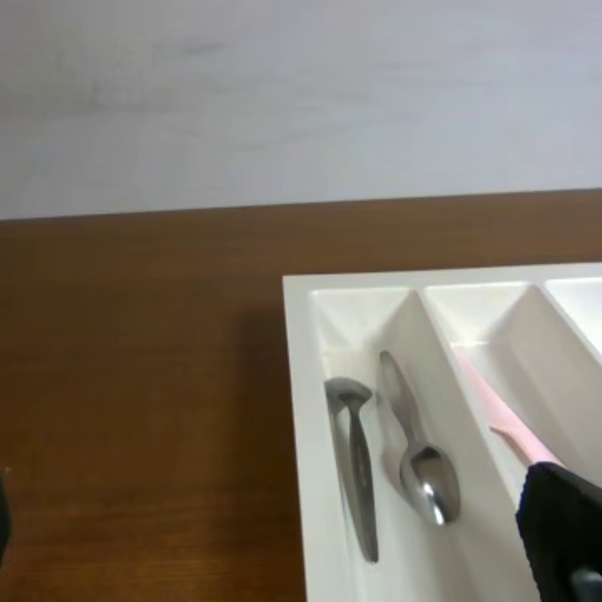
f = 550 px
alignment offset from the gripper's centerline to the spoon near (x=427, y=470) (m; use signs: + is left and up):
-0.085, -0.134
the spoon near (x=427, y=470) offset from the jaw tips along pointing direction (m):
0.147
